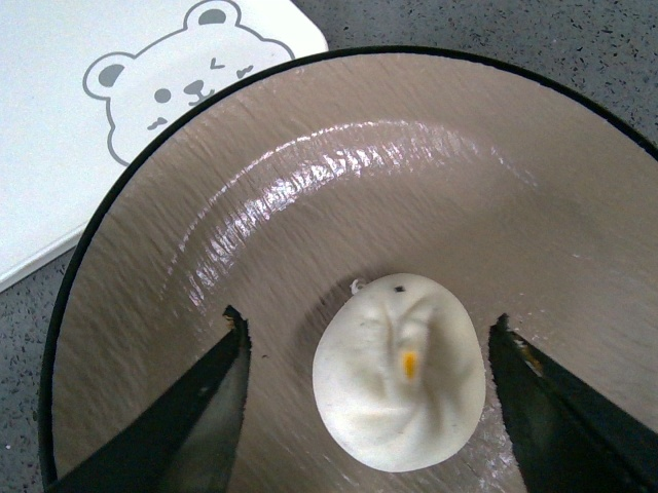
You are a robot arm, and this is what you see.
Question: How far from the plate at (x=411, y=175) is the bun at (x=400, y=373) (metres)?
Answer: around 0.084m

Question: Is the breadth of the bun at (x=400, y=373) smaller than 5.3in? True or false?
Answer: true

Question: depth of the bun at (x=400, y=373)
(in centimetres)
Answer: around 11.8cm

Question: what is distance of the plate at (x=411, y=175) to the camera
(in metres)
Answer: around 0.168m

